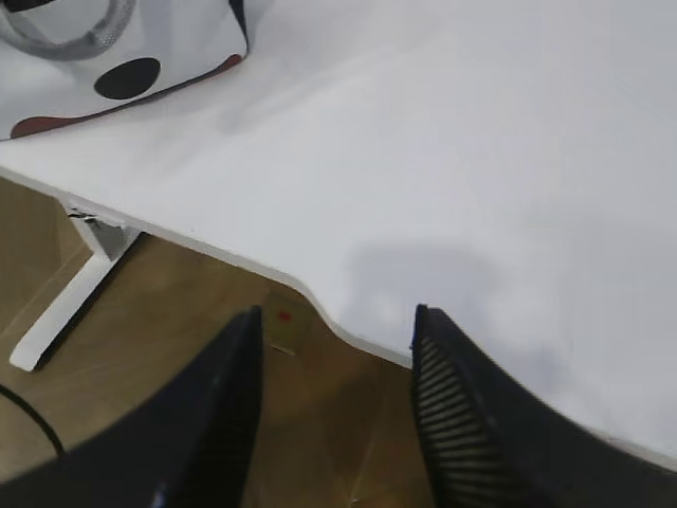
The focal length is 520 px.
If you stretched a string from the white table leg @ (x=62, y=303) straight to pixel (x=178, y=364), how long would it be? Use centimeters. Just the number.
30.7

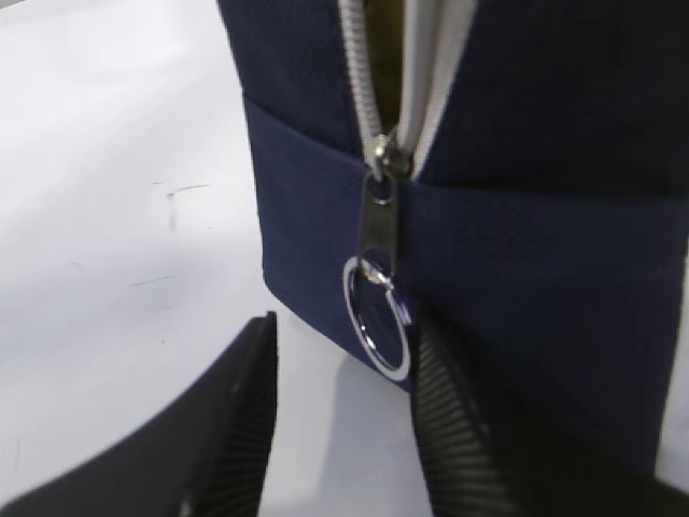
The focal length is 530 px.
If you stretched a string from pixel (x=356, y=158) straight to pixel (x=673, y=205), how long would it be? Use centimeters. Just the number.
5.6

